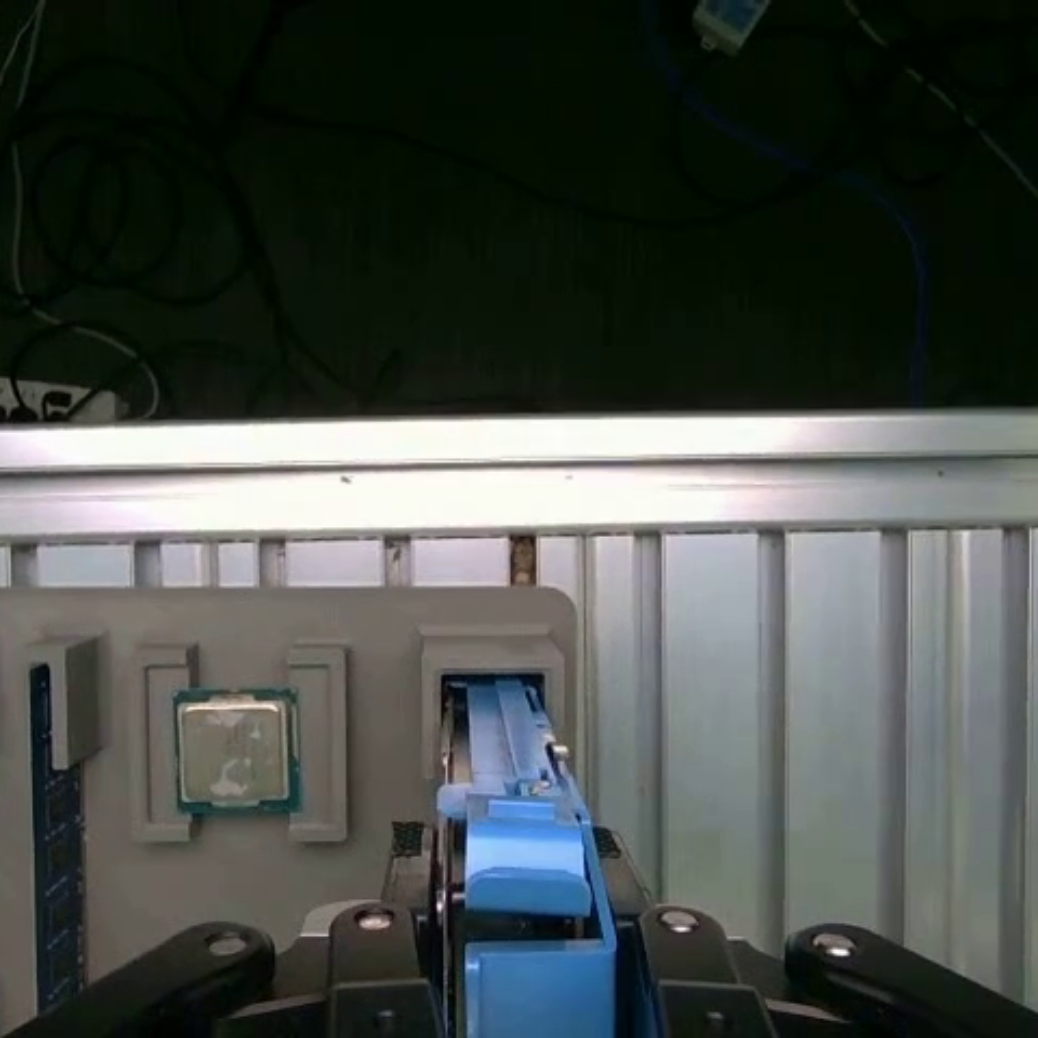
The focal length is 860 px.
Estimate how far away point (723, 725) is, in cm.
27.5
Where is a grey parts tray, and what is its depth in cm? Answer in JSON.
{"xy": [247, 617], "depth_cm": 26.4}
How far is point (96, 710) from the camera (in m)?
0.259
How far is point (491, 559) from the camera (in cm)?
27.3
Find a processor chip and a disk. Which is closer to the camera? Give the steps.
Processor chip: at (238, 749), depth ≈ 25.3 cm
Disk: at (515, 831), depth ≈ 12.9 cm
Depths: 12.9 < 25.3
Closer: disk
